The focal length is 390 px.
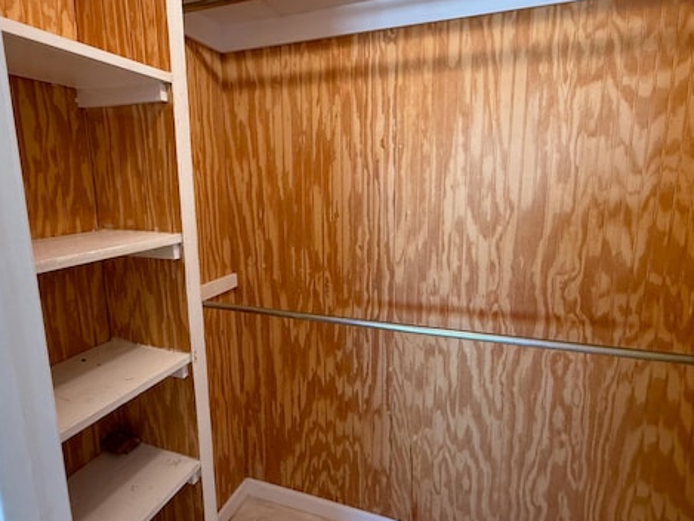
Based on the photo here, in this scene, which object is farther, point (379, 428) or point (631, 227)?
point (379, 428)

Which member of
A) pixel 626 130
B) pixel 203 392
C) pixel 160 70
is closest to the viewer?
pixel 160 70

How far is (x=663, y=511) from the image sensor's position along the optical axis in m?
1.41

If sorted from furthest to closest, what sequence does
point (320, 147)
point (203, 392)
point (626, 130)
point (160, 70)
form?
point (320, 147), point (626, 130), point (203, 392), point (160, 70)

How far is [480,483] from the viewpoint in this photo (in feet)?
5.19

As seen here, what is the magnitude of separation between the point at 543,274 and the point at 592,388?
429mm

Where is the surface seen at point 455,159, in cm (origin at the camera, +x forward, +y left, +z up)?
(139, -38, 36)

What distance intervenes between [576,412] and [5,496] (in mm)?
1579

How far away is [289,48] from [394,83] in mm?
446

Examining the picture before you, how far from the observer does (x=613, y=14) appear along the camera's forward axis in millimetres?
1185

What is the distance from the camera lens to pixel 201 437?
3.44 ft

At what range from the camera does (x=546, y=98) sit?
127cm

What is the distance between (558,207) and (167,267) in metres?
1.23

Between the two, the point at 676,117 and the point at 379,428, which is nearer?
the point at 676,117

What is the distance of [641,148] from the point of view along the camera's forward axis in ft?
4.05

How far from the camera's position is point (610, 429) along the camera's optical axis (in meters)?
1.41

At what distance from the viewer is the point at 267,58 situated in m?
1.50

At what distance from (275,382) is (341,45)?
4.76 ft

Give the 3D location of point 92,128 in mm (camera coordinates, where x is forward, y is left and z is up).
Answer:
(956, 665, 346)

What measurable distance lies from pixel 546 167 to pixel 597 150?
0.15 metres

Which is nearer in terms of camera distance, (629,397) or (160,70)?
(160,70)

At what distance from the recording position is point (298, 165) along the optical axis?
5.08ft

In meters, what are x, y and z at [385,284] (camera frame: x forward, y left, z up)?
(1.55, -0.15, -0.09)
